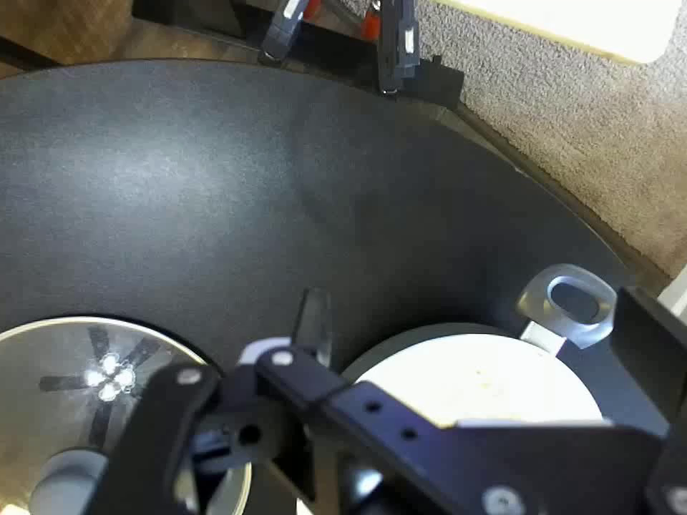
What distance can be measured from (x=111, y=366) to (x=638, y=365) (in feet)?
1.409

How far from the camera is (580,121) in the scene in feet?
3.817

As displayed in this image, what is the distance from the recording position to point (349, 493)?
3.84 inches

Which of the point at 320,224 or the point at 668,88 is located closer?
the point at 320,224

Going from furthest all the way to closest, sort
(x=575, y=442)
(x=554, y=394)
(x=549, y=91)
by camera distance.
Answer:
(x=549, y=91) > (x=554, y=394) > (x=575, y=442)

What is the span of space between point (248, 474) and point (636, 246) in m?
1.112

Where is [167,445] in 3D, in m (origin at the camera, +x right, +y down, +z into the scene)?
(-0.029, 0.032, 0.090)

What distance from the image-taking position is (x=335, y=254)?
0.460m

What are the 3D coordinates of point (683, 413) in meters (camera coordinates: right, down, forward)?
(0.059, 0.027, 0.088)

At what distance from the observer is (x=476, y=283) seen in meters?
0.465

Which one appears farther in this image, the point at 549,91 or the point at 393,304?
the point at 549,91

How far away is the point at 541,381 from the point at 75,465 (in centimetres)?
38.6

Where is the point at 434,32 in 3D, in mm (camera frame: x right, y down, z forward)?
(195, -481, 1114)

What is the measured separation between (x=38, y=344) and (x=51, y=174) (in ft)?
0.463

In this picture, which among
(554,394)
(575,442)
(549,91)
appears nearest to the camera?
(575,442)

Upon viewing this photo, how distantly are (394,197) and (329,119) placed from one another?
86 mm

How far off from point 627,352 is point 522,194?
327mm

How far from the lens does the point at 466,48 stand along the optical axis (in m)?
1.123

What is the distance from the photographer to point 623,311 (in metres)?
0.150

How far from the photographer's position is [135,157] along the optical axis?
439 millimetres

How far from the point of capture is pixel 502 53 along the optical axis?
112.8 cm

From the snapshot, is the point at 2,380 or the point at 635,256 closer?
the point at 2,380

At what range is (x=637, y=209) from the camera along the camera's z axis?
3.965 ft
